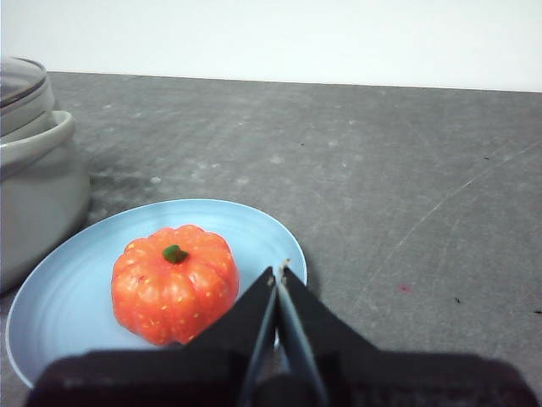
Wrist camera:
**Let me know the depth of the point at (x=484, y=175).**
I'd estimate 419mm.

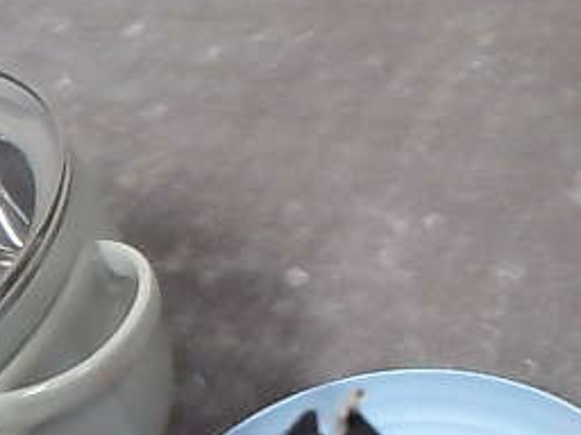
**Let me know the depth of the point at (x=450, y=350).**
I'd estimate 431mm.

